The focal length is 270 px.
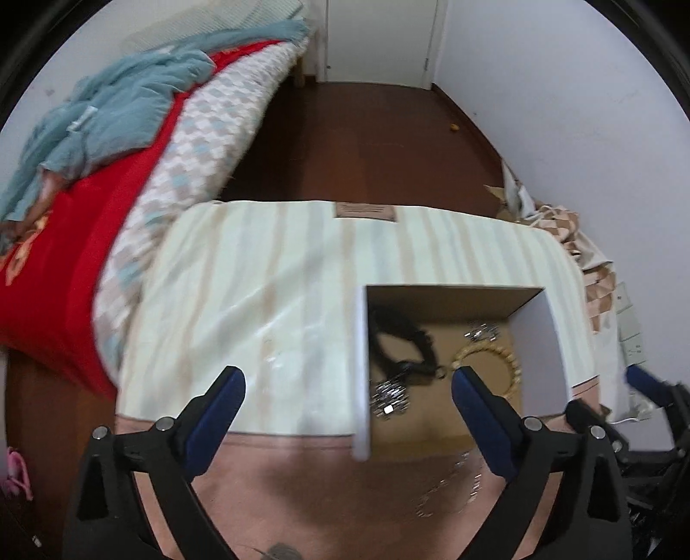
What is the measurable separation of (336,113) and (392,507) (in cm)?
168.4

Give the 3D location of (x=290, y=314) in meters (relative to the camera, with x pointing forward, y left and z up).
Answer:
(0.247, 0.053, -0.021)

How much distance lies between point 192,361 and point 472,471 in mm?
285

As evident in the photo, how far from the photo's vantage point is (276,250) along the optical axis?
0.279 m

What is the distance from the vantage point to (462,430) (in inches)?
7.98

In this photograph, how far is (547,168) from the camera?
762 mm

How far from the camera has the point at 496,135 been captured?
1.063m

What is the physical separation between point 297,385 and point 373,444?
0.083 metres

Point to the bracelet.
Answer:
(515, 366)

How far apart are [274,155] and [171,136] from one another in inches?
30.74

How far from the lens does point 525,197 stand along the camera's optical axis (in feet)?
2.291

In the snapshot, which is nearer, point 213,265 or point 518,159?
point 213,265

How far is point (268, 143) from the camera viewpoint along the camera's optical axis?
43.94 inches

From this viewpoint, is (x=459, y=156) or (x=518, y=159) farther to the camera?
(x=459, y=156)

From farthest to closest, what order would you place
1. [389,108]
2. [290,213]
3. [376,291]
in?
[389,108]
[290,213]
[376,291]

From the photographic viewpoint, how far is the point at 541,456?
0.161 ft

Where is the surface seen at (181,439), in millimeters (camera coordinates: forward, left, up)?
(60, 51, -45)

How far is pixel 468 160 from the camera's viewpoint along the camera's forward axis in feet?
3.788
